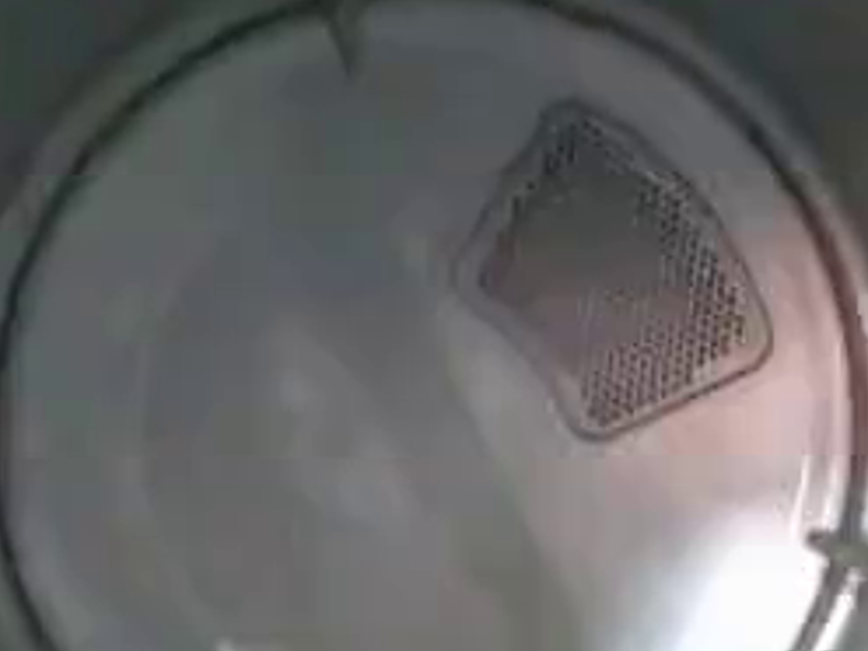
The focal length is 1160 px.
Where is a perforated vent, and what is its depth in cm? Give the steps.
Pixel: (607, 278)
Edges: (515, 161), (701, 392)
Apparent span = √((701 - 515)² + (392 - 161)²) = 297 px
Real span ≈ 21.1 cm
Distance from the camera = focal length · real span / apparent span = 1160 · 21.1 / 297 = 82.4 cm
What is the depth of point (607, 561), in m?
0.842
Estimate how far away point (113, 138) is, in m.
0.768
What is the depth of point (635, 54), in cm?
78.4
